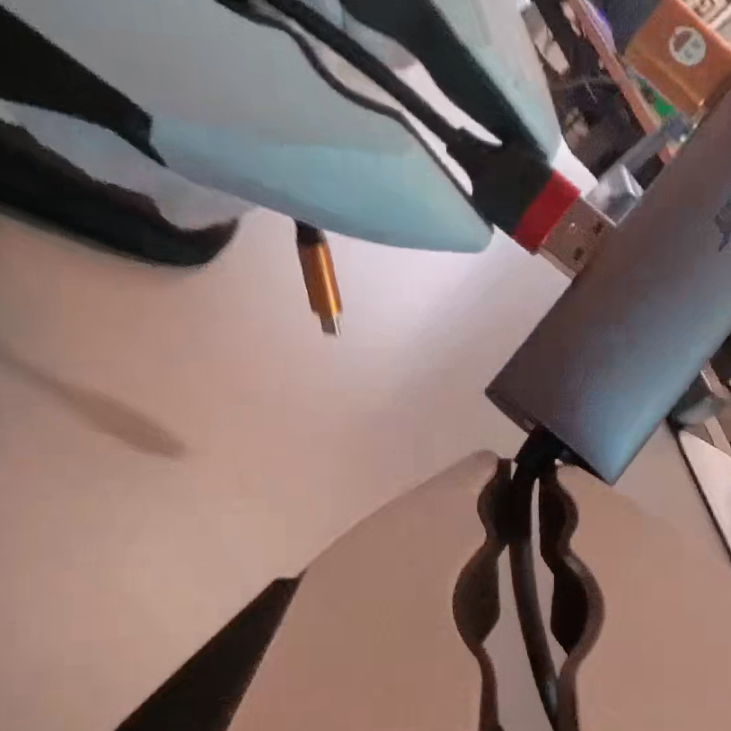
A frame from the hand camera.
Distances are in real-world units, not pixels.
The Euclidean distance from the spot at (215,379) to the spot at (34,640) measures 11 cm.
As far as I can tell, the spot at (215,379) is 27 cm from the camera.
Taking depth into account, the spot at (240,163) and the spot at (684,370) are 8 cm apart.
